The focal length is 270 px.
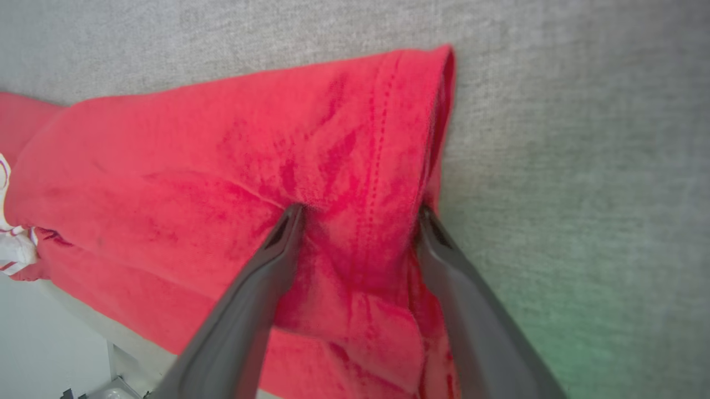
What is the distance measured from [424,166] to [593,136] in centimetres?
4.2

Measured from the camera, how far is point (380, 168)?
8.2 cm

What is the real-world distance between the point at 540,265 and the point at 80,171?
226 mm

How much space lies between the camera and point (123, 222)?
14.2 centimetres

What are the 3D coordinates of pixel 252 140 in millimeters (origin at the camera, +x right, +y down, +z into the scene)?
(-37, -21, 99)

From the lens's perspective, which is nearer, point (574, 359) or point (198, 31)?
point (574, 359)

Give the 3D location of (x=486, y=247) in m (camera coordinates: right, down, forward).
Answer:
(0.040, 0.015, 0.081)

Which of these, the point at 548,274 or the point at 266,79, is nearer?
the point at 548,274

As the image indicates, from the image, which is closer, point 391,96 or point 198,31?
point 391,96

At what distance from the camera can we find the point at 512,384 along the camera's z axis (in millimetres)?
52

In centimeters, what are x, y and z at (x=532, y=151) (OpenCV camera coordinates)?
(4.8, -1.2, 7.2)

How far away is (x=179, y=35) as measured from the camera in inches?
4.68

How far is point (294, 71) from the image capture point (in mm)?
93

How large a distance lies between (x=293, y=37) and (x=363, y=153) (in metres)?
0.050

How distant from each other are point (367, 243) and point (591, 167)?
0.064m

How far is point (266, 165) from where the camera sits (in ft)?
0.326

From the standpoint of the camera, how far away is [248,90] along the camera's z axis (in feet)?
0.322

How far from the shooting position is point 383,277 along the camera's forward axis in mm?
91

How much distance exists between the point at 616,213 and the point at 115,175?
0.673 ft

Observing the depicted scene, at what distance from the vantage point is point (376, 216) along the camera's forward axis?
0.280 feet

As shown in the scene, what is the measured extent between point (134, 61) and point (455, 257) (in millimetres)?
177
